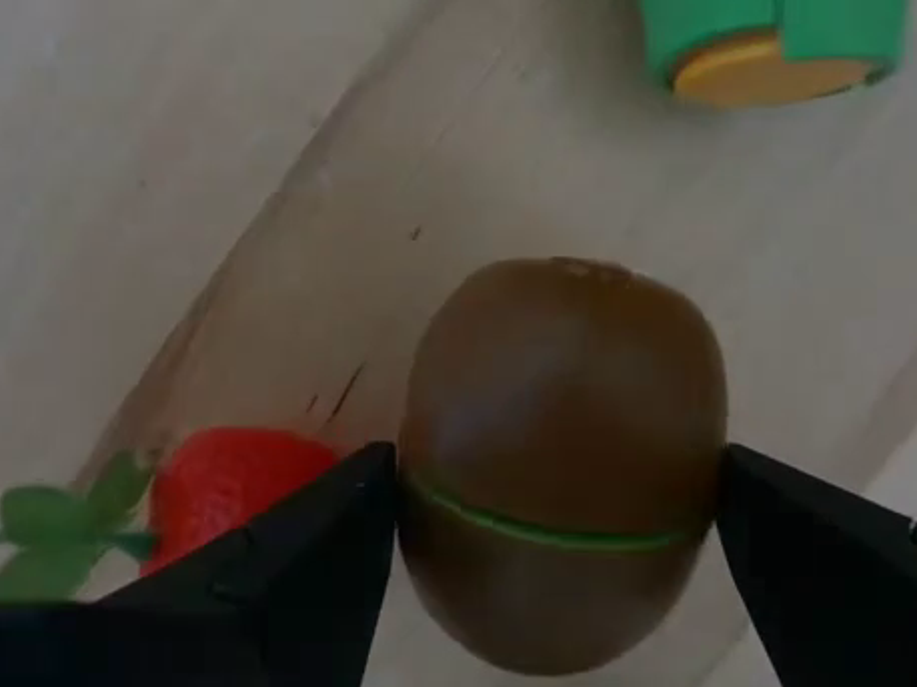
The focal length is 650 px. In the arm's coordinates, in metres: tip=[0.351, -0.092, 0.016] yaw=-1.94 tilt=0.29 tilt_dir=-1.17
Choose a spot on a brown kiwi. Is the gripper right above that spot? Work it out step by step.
Brown kiwi: at (565, 481)
Going straight down, the gripper lands at: (556, 479)
Gap right in the picture ≈ -0.006 m
Gap up in the picture ≈ 0.006 m
Picture right, in the arm's axes = (cos(yaw), sin(yaw)) = (cos(-1.94), sin(-1.94)) = (-0.361, -0.933)
Picture up, in the arm's axes = (-sin(yaw), cos(yaw)) = (0.933, -0.361)
Move = gap right × picture right + gap up × picture up = -0.006 × (-0.361, -0.933) + 0.006 × (0.933, -0.361) = (0.008, 0.003) m
Target = tip + move = (0.351, -0.092) + (0.008, 0.003) = (0.359, -0.089) m
Distance to move = √(0.008² + 0.003²) = 0.009 m
Lined up (within 0.02 m)? 0.009 < 0.02, so yes
